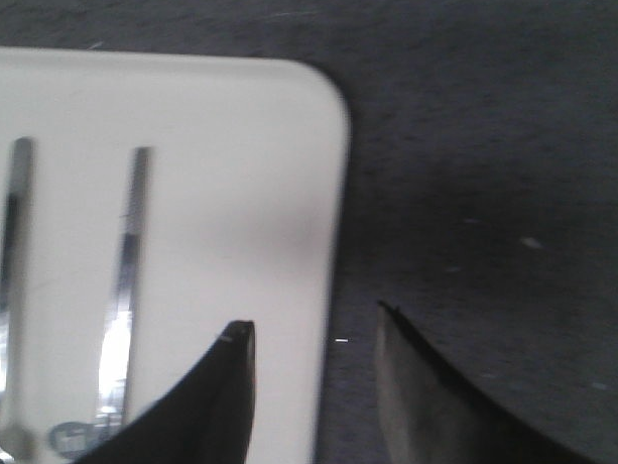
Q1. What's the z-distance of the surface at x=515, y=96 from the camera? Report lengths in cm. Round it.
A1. 23 cm

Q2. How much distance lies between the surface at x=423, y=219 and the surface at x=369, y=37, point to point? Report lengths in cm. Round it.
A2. 9 cm

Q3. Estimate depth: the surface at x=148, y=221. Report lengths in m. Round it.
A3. 0.24 m

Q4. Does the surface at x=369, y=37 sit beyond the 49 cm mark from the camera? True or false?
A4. false

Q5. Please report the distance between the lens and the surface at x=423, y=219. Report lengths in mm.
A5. 236 mm

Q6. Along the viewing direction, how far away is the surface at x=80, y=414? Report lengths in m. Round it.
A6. 0.24 m

